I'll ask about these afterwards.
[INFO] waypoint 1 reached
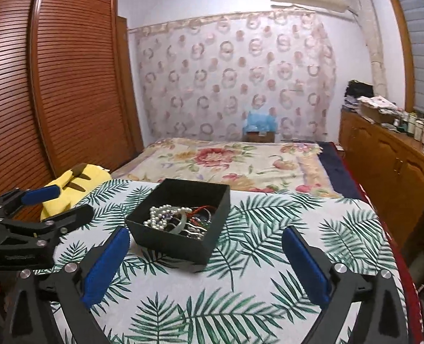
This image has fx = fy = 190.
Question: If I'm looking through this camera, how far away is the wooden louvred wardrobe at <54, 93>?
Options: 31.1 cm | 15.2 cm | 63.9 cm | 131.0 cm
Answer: 63.9 cm

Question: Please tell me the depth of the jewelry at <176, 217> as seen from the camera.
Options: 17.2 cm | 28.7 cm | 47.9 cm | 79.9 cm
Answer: 28.7 cm

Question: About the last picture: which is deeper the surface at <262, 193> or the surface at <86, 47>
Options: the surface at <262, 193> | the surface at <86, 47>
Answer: the surface at <86, 47>

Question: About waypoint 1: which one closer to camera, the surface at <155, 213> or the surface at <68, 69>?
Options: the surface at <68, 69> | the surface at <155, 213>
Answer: the surface at <155, 213>

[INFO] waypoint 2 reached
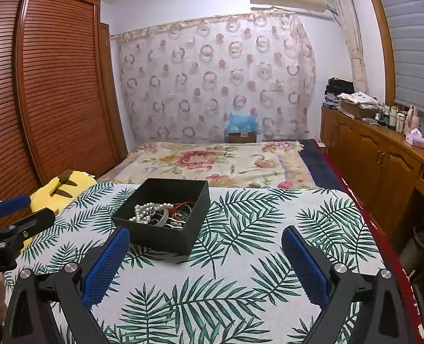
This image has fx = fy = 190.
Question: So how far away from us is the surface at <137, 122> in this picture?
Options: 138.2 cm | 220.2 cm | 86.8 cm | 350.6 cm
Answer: 220.2 cm

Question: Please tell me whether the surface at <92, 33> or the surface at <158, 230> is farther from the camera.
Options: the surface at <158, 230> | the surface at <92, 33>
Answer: the surface at <92, 33>

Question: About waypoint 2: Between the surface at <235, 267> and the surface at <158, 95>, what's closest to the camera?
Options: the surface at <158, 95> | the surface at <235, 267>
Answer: the surface at <235, 267>

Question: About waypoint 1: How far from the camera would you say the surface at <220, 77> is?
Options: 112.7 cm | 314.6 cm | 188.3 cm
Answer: 188.3 cm

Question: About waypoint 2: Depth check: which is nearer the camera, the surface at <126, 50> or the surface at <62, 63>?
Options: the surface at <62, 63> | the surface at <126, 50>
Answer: the surface at <62, 63>

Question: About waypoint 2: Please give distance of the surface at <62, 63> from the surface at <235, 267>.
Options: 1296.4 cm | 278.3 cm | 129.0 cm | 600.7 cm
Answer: 129.0 cm

